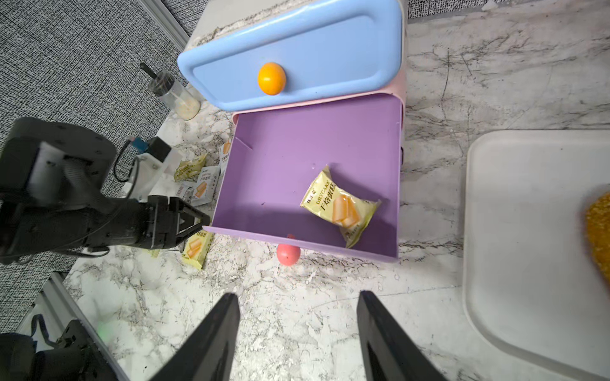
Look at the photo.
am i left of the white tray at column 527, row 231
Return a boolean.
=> True
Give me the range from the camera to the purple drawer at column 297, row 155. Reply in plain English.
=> It's roughly 26.8 cm from the lens.
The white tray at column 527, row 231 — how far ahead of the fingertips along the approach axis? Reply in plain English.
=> Looks like 11.5 cm.
